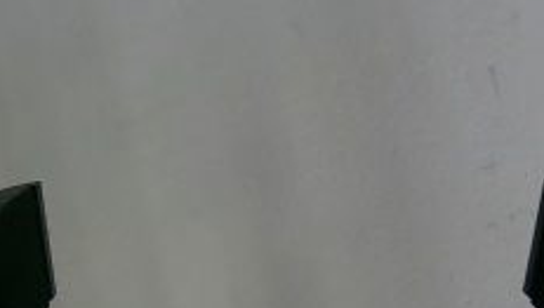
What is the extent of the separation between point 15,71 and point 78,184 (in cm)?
5.9

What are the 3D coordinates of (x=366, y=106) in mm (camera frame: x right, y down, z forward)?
(42, -21, 239)

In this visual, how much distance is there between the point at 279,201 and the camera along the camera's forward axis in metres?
0.236

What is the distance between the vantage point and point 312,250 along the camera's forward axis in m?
0.237

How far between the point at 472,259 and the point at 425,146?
57mm

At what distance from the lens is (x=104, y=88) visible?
0.229m

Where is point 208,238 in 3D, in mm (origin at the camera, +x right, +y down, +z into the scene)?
(-30, 39, 233)

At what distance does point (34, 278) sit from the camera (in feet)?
0.294

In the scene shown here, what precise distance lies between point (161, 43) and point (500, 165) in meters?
0.166

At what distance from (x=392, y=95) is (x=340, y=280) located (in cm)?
8.9

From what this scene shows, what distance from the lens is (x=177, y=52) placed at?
23.2 cm

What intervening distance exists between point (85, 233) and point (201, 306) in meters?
0.063

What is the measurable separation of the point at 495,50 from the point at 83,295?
0.221m

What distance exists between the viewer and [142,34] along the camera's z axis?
0.230 meters

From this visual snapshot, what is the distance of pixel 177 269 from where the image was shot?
0.761 feet

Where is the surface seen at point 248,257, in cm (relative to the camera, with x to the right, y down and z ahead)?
(-1.1, 4.8, 23.5)

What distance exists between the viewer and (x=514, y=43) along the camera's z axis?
0.246 meters

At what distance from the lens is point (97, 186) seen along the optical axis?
0.750 ft
